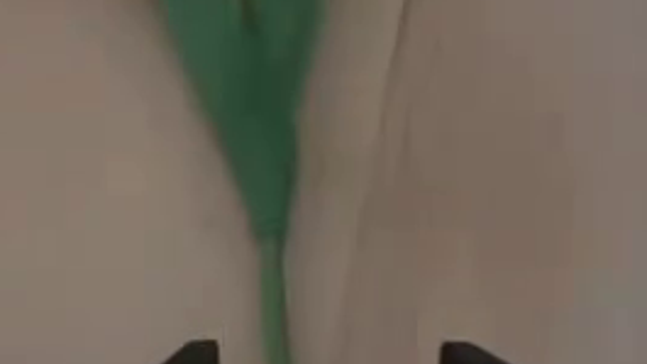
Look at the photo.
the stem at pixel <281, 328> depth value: 15.6 cm
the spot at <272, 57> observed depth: 18.2 cm
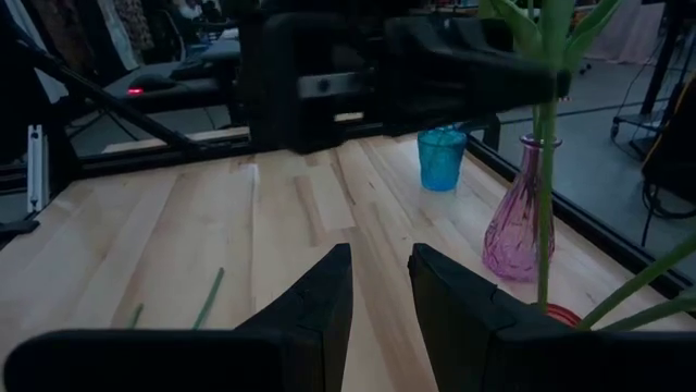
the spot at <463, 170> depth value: 57.3 cm
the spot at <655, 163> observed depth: 192.9 cm
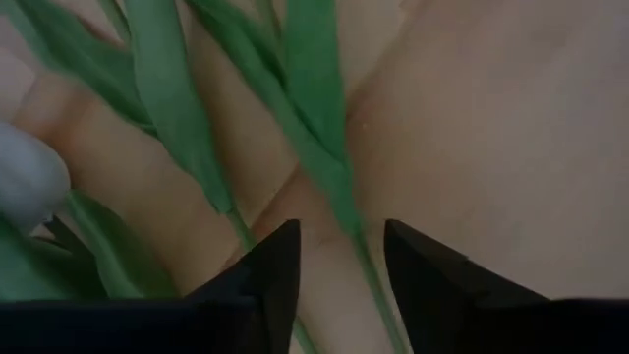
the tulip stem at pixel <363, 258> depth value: 12.4 cm
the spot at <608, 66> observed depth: 11.2 cm
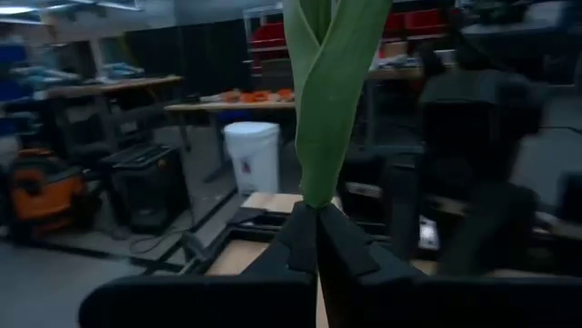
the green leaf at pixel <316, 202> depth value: 10.3 cm
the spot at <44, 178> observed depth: 200.7 cm
